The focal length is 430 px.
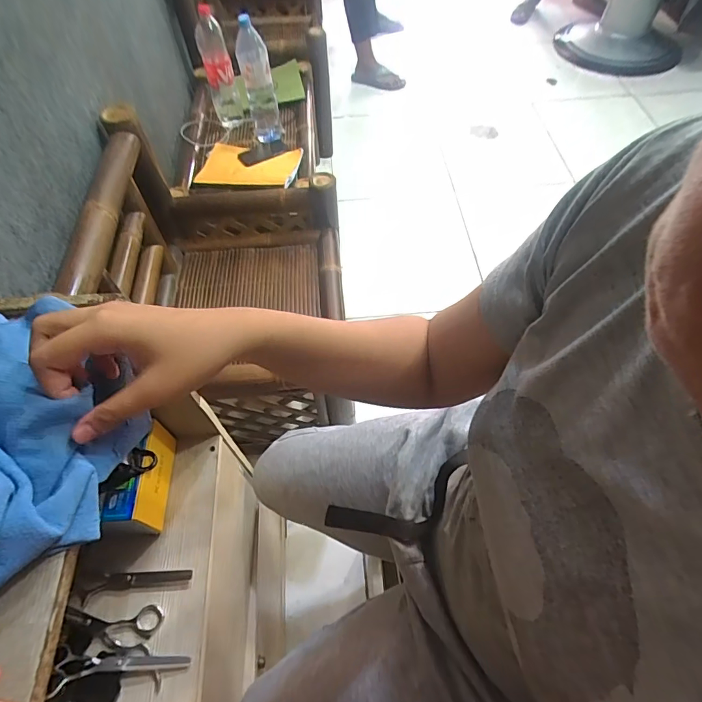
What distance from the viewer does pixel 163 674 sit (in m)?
0.432

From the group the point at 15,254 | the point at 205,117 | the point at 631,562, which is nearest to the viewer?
the point at 631,562

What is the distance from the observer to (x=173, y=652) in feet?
1.453

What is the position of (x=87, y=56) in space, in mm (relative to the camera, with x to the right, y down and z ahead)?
(-559, -624, 895)

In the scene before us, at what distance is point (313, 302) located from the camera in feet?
3.841

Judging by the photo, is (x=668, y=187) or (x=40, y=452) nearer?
(x=668, y=187)

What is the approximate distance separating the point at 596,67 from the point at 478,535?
2.214 meters

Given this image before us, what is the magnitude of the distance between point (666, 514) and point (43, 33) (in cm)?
111.1

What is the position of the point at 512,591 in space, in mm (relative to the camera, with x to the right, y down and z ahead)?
(100, 149, 266)

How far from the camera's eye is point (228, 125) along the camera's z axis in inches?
52.88

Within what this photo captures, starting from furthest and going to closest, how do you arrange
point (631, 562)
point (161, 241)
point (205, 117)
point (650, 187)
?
point (205, 117) > point (161, 241) > point (650, 187) > point (631, 562)

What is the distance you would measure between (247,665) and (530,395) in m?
0.664

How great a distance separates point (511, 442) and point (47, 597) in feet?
0.944

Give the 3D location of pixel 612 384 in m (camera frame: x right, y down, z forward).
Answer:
(0.130, 0.016, 0.214)

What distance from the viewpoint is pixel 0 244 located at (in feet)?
2.054

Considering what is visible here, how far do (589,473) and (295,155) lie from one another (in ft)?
4.039

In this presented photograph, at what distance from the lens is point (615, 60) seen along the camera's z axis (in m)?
1.828

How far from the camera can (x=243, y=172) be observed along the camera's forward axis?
4.006 ft

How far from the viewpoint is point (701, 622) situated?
0.544ft

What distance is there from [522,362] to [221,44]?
129.6 cm

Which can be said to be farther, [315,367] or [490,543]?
[315,367]

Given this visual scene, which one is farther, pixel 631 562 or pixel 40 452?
pixel 40 452

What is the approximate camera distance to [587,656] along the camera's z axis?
8.35 inches
